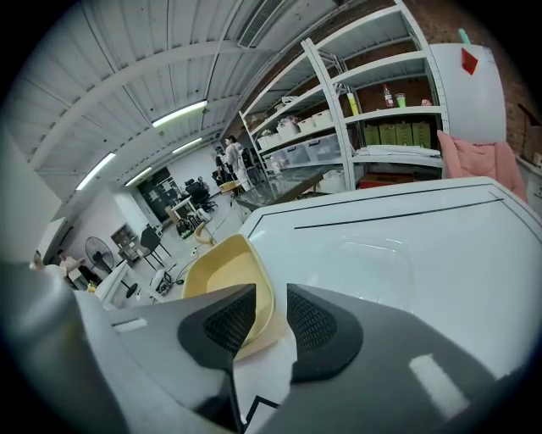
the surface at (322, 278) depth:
15.6 cm.
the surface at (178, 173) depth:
461.9 cm.
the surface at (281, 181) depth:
113.7 cm.
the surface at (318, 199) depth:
33.8 cm.
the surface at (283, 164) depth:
211.1 cm.
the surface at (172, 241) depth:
312.8 cm.
